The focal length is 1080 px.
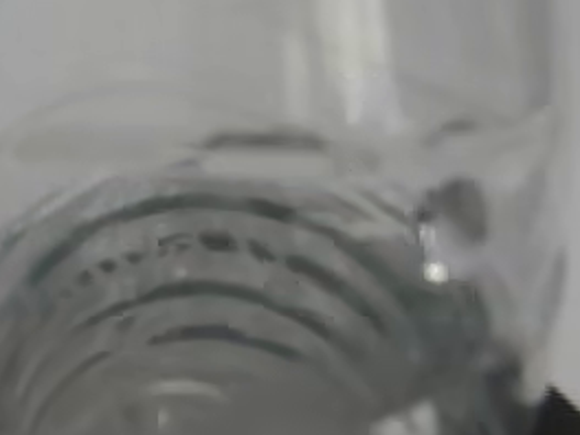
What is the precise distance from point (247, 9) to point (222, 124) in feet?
0.162

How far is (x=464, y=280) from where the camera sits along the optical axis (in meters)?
0.228

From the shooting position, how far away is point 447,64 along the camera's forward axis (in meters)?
0.283

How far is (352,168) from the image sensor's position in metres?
0.251

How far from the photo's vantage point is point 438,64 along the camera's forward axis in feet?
0.927

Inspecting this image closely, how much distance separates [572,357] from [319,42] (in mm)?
110

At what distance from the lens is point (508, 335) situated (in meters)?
0.219

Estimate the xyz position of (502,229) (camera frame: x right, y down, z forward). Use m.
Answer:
(0.045, 0.002, 0.240)

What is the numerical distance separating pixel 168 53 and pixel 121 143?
0.120 ft

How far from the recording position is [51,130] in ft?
0.835

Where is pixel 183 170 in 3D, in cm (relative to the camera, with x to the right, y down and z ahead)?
(-2.4, -1.1, 24.6)

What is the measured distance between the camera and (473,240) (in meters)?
0.237

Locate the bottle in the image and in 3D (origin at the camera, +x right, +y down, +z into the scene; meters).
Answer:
[238,207], at (-0.011, -0.002, 0.237)

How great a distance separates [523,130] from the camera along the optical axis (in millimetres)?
264

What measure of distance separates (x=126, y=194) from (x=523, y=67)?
112 mm
